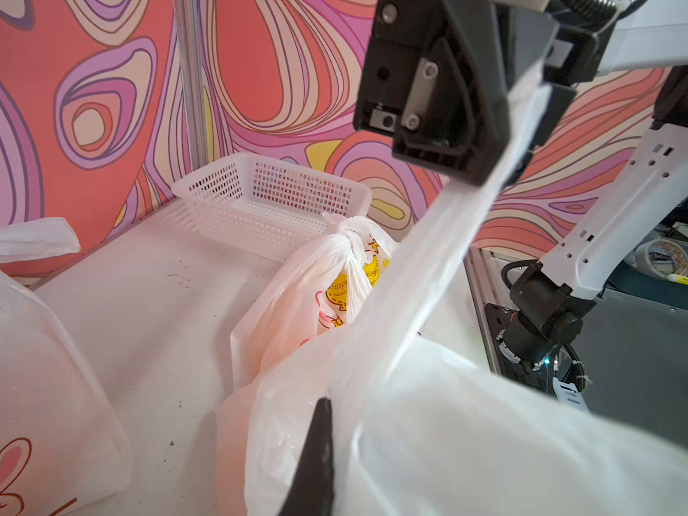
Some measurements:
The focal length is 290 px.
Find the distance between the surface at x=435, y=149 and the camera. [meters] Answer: 0.122 m
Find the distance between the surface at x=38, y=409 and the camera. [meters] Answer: 0.220 m
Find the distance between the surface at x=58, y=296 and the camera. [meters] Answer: 0.415 m
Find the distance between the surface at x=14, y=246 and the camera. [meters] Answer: 0.264 m
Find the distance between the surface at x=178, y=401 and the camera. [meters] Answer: 0.335 m
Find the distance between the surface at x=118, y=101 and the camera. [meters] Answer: 0.520 m
